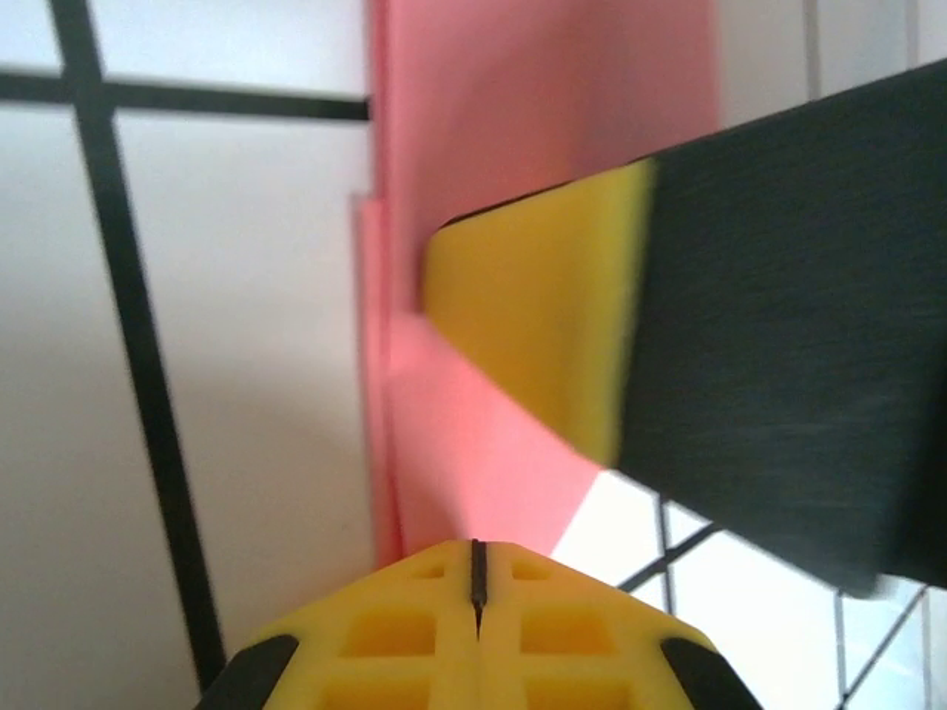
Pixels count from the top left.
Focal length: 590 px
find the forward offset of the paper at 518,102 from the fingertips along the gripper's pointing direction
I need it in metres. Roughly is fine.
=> 0.05 m
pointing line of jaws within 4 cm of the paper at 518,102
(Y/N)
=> N
